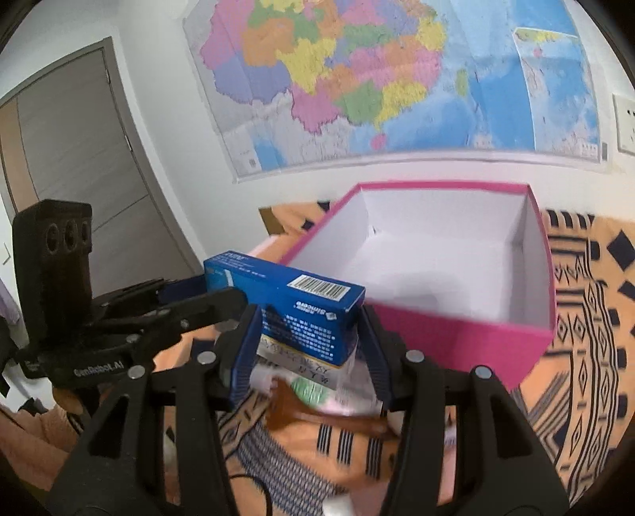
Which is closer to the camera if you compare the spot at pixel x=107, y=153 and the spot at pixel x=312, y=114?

That's the spot at pixel x=312, y=114.

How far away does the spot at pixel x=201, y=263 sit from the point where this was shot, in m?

Maybe 1.436 m.

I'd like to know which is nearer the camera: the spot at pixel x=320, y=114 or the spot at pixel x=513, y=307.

The spot at pixel x=513, y=307 is nearer.

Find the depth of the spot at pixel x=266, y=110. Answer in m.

Approximately 0.502 m.

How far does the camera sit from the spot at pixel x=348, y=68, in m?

Roughly 0.332 m.

